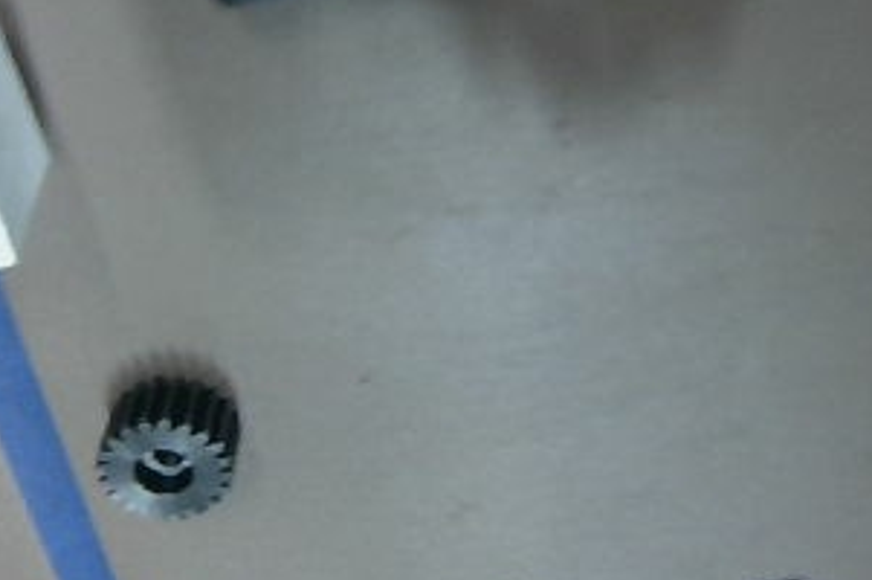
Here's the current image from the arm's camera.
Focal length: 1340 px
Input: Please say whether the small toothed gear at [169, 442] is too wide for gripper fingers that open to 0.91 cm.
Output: yes
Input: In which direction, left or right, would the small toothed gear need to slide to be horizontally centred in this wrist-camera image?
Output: right
